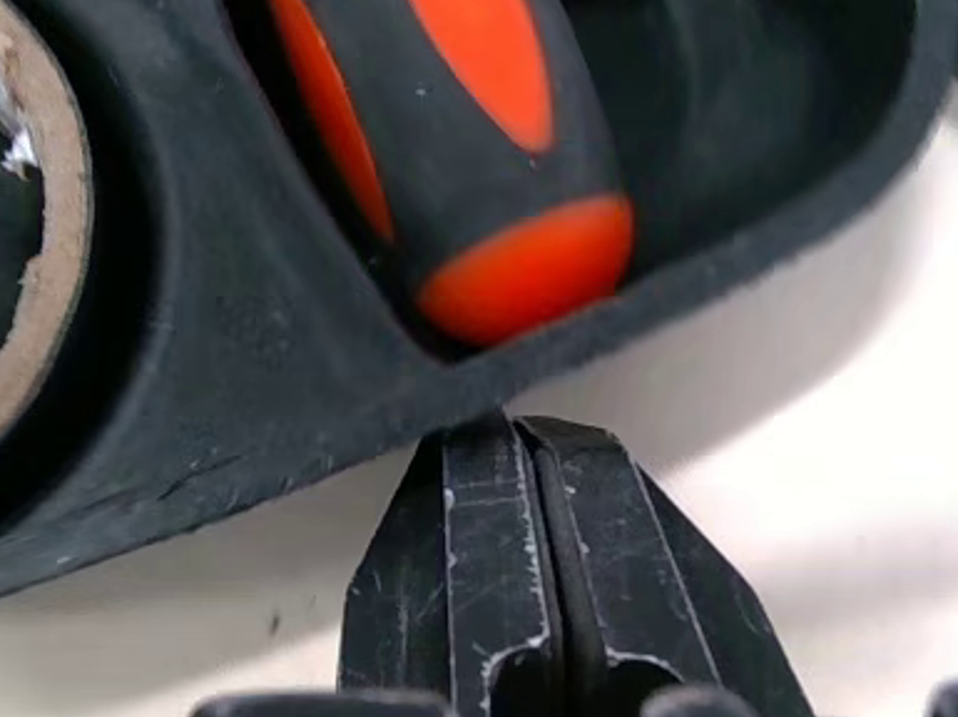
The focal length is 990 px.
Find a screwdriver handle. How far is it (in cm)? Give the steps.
Location: (431, 65)
Edges: (308, 103), (559, 0)
Apparent size = √((559 − 308)² + (103 − 0)²) = 271 px
True size ≈ 2.6 cm
Distance from the camera = focal length × true size ÷ apparent size = 990 × 2.6 ÷ 271 = 9.5 cm
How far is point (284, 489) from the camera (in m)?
0.085
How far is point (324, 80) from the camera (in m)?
0.093
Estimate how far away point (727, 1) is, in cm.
12.1
